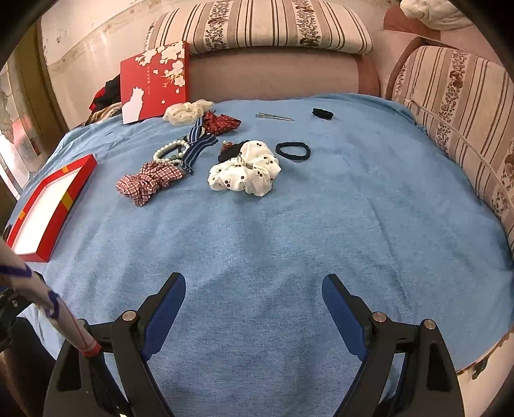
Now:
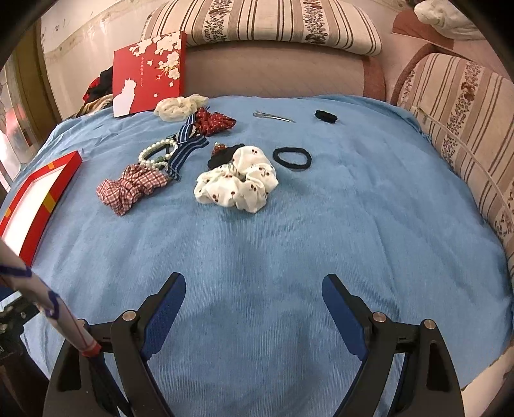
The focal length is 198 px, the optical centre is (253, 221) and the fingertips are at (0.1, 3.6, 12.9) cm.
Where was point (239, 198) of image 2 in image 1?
[248, 182]
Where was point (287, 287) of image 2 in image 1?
[292, 255]
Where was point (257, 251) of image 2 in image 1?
[265, 228]
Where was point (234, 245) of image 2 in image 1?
[244, 223]
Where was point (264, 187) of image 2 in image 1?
[269, 173]
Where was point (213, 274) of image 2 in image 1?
[227, 247]
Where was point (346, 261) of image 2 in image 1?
[343, 232]
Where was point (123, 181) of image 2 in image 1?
[142, 175]
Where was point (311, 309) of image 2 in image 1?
[313, 273]
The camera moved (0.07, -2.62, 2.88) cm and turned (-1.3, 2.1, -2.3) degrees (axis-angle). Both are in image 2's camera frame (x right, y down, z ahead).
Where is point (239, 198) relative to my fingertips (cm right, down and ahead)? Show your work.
Same point in image 1: (248, 182)
Lens distortion: small
With the camera's turn undone = (248, 182) rotated by (1.3, -2.1, 2.3) degrees = (242, 177)
Parallax in y = 177 - 198 = -21 px
Pixels from centre = 177 - 221 = -44 px
Depth = (focal length * move down - pixels from centre * move ahead) / parallax = (198 * (-2.62) - (-44) * 2.88) / (-21) = (-518.76 - (-126.72)) / (-21) = -392.04 / (-21) = 18.7 cm
Right of the camera = (x - centre x) * depth / focal length = (239 - 253) * 18.7 / 198 = -1.3 cm
Down from the camera = (y - centre y) * depth / focal length = (198 - 221) * 18.7 / 198 = -2.2 cm
From the fingertips = (right, down, depth) - fingertips = (-1.3, -2.2, 18.7) - (0.1, 3.6, 12.9) = (-1.4, -5.8, 5.8) cm
If I closed now, would that point be between the fingertips? no
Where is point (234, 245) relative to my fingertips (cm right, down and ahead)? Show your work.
Same point in image 1: (244, 223)
Lens distortion: small
With the camera's turn undone = (244, 223) rotated by (1.3, -2.1, 2.3) degrees = (237, 218)
Parallax in y = 218 - 245 = -27 px
Pixels from centre = 218 - 221 = -3 px
Depth = (focal length * move down - pixels from centre * move ahead) / parallax = (198 * (-2.62) - (-3) * 2.88) / (-27) = (-518.76 - (-8.64)) / (-27) = -510.12 / (-27) = 18.9 cm
Right of the camera = (x - centre x) * depth / focal length = (234 - 253) * 18.9 / 198 = -1.8 cm
Down from the camera = (y - centre y) * depth / focal length = (245 - 221) * 18.9 / 198 = 2.3 cm
From the fingertips = (right, down, depth) - fingertips = (-1.8, 2.3, 18.9) - (0.1, 3.6, 12.9) = (-1.9, -1.3, 6.0) cm
If I closed now, would that point be between the fingertips? no
